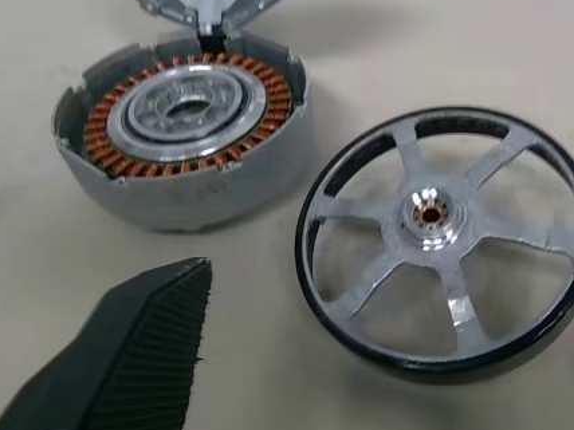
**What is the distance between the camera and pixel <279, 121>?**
0.194 m

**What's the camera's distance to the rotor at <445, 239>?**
0.140 m

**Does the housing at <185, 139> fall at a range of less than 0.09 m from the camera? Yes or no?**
no

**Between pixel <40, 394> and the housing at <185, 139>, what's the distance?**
0.135 m

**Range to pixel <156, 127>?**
0.196 m

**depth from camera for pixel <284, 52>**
0.213 m

